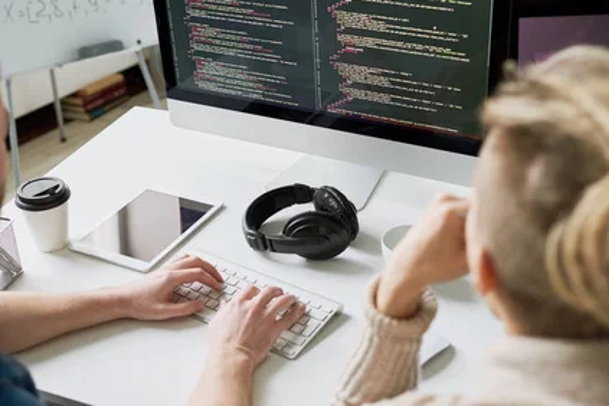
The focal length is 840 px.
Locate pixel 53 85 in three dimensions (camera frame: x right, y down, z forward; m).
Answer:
(-0.94, -0.44, 3.13)

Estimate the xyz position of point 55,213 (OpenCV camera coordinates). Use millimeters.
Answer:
(-389, 17, 1299)

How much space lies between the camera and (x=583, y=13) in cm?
113

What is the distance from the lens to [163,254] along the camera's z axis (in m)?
1.31

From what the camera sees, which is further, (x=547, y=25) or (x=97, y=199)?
(x=97, y=199)

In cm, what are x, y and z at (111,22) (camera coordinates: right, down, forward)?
(-52, -49, 226)

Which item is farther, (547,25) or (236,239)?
(236,239)

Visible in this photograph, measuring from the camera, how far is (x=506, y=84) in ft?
2.17

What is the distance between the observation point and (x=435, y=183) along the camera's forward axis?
1.47 meters

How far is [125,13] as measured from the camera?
2.26 metres

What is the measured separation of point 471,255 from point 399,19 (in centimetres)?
60

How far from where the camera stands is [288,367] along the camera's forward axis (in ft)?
3.54

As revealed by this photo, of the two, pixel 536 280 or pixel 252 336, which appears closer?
pixel 536 280

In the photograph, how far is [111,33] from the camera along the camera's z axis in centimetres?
228

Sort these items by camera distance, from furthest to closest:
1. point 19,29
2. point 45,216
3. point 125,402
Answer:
1. point 19,29
2. point 45,216
3. point 125,402

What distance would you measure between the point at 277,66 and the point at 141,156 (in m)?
0.38

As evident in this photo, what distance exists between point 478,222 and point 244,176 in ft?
2.88

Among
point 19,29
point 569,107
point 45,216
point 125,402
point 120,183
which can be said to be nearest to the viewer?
point 569,107

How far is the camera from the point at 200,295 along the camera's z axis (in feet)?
3.93

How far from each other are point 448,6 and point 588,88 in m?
0.61

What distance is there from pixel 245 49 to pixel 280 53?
66 mm

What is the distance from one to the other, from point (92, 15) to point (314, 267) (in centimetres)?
129

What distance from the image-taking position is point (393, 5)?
47.8 inches
